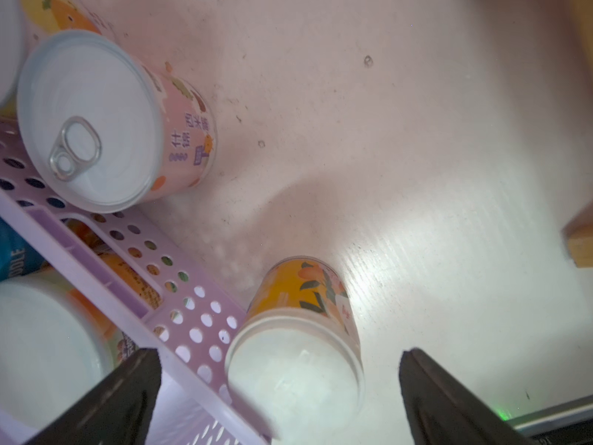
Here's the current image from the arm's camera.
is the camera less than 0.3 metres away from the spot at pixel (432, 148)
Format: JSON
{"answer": true}
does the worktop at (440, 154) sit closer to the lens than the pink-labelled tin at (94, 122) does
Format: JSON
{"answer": false}
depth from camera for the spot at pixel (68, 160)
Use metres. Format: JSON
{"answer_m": 0.120}
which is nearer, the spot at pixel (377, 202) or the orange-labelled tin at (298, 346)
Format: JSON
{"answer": "orange-labelled tin at (298, 346)"}
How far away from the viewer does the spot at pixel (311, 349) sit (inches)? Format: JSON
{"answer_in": 4.4}
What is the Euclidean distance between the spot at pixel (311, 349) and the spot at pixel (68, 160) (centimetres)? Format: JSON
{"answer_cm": 14.7}
